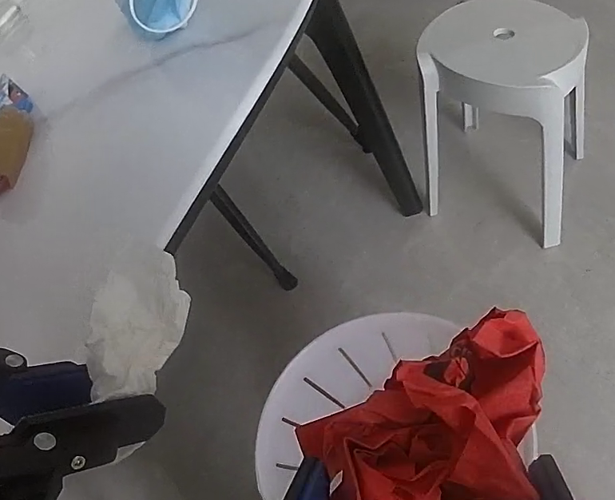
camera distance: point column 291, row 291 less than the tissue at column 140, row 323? No.
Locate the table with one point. column 124, row 84
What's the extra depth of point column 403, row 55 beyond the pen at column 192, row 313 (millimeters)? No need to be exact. Not in view.
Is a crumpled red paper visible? Yes.
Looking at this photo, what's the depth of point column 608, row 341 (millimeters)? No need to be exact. 809 millimetres.
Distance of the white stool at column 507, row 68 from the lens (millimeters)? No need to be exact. 690 millimetres.
